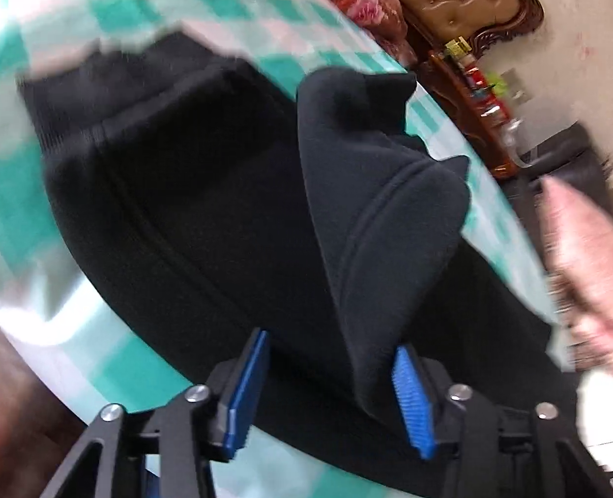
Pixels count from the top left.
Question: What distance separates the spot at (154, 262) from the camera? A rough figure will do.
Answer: about 4 inches

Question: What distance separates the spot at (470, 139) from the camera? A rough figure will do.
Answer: about 38 inches

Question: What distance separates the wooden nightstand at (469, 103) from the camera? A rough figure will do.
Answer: about 34 inches

